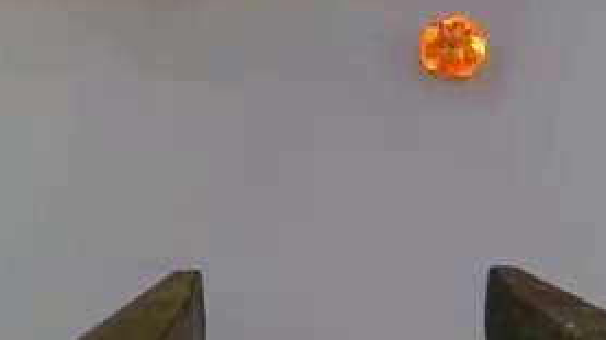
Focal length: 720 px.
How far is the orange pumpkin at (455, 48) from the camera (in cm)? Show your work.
Physical span ≈ 2.3 cm
Edge pixels: (420, 48), (486, 48)
Apparent span = 486 − 420 = 66 px
Distance = focal length × physical span / apparent span = 720 × 2.3 / 66 = 25.1 cm
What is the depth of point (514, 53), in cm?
25.5
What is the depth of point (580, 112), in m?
0.241
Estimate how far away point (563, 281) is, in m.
0.213
